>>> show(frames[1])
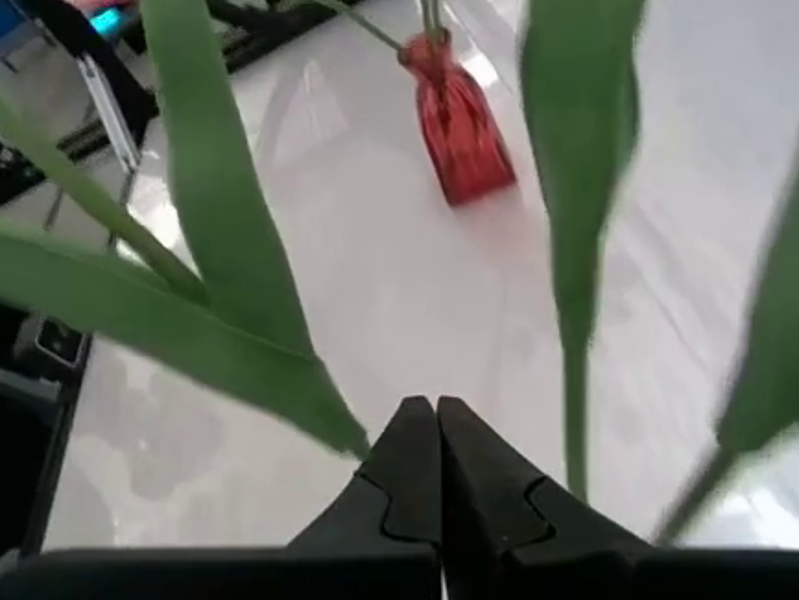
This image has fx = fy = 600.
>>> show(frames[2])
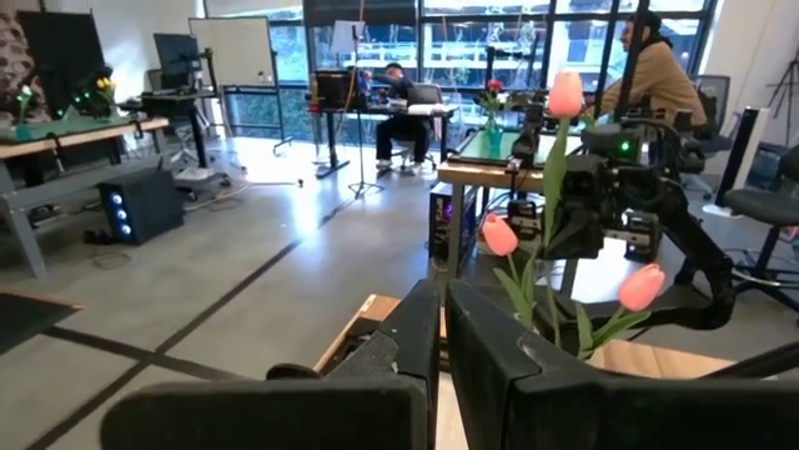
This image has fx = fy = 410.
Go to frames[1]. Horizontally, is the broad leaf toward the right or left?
left
